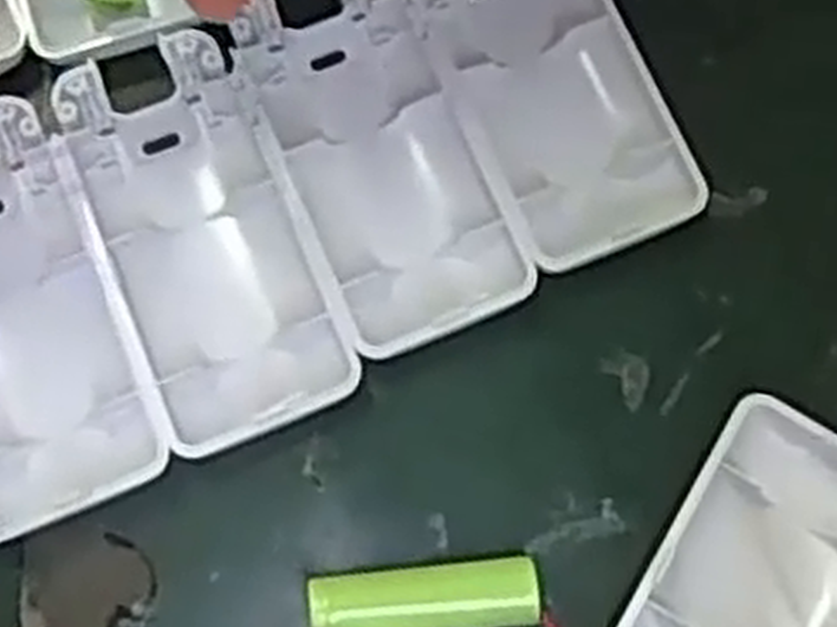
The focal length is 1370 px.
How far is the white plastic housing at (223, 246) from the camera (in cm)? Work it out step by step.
Edges: (163, 43), (301, 420)
Actual size ≈ 9.3 cm
Size in the image = √((301 - 163)² + (420 - 43)²) = 401 px
Depth = focal length × actual size / size in the image = 1370 × 9.3 / 401 = 31.8 cm
